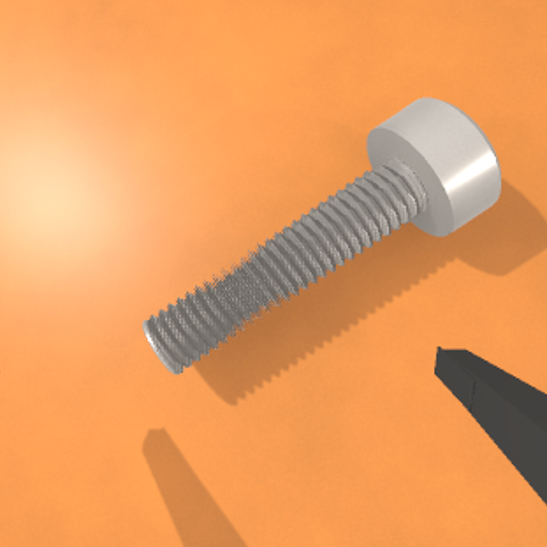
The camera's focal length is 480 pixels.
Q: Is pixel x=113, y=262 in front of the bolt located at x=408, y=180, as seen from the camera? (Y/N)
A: N.
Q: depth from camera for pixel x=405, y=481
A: 154 mm.
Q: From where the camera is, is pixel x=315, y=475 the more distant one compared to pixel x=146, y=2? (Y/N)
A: N.
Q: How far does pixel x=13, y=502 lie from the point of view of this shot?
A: 154 mm.
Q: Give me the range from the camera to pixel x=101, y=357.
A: 161 mm.
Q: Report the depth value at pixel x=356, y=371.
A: 159 mm.
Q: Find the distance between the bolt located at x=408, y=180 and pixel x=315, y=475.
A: 93 mm.
